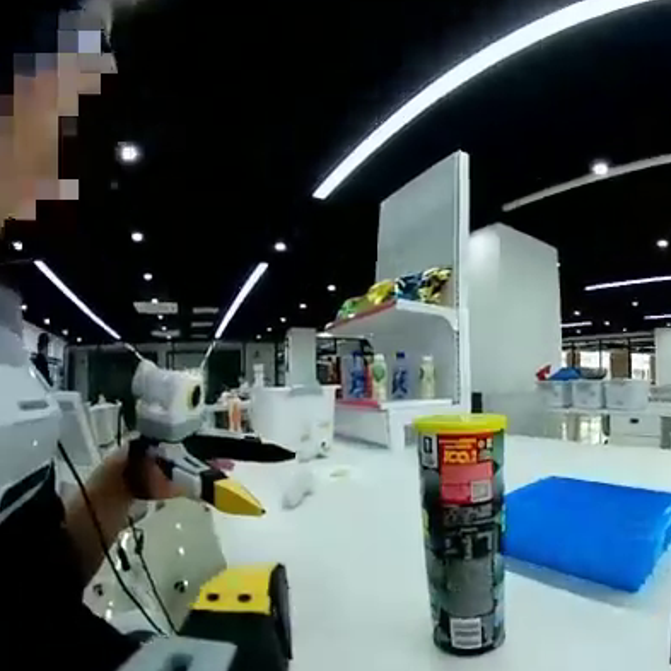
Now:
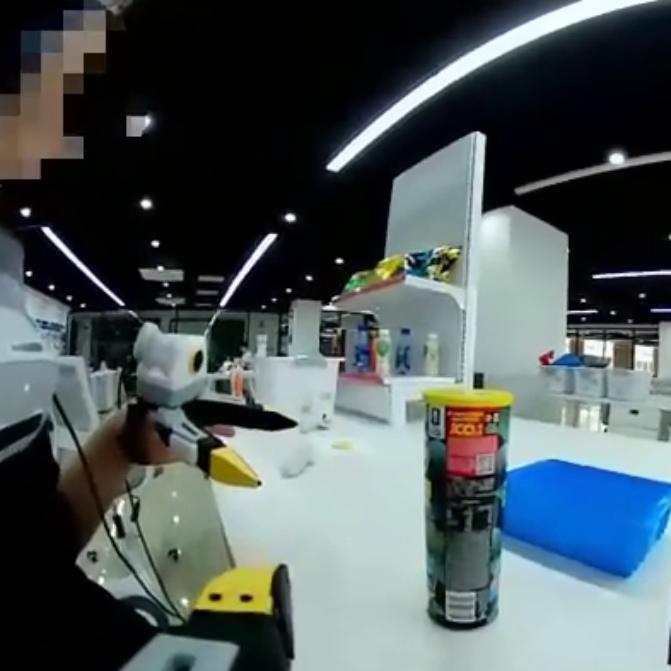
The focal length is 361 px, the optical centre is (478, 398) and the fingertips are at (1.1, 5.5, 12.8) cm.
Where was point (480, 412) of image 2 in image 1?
[473, 438]
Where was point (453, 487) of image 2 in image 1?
[450, 515]
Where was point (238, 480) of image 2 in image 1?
[242, 510]
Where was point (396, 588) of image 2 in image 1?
[400, 615]
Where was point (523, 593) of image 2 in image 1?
[529, 614]
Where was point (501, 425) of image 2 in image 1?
[494, 451]
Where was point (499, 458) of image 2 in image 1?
[495, 483]
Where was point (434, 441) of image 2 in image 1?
[428, 470]
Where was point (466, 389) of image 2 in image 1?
[463, 411]
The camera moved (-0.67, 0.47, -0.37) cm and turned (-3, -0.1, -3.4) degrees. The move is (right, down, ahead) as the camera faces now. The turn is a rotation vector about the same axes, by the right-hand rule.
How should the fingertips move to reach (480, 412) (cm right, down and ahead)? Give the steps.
Same point in image 1: (473, 438)
Lens distortion: small
With the camera's turn undone = (473, 438) rotated by (3, 0.1, 3.4) degrees = (472, 419)
Parallax in x = 472 − 480 = -8 px, too small to triangulate
Depth ≈ 24.8 cm
Right of the camera = (x − centre x) × depth / focal length = (480 − 478) × 24.8 / 361 = 0.1 cm
Down from the camera = (y − centre y) × depth / focal length = (412 − 398) × 24.8 / 361 = 1.0 cm
From the fingertips = (right, down, depth) − fingertips = (0.1, 1.0, 24.8) − (1.1, 5.5, 12.8) = (-1.0, -4.5, 12.0) cm
Is that point where the fingertips would close? no
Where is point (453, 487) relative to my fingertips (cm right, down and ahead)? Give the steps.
Same point in image 1: (450, 515)
Lens distortion: small
With the camera's turn undone = (450, 515) rotated by (3, 0.1, 3.4) degrees = (445, 493)
Parallax in x = 445 − 453 = -8 px, too small to triangulate
Depth ≈ 25.3 cm
Right of the camera ≈ -1.8 cm
Down from the camera ≈ 6.4 cm
From the fingertips = (right, down, depth) − fingertips = (-1.8, 6.4, 25.3) − (1.1, 5.5, 12.8) = (-2.9, 0.9, 12.5) cm
Is that point where the fingertips would close? no
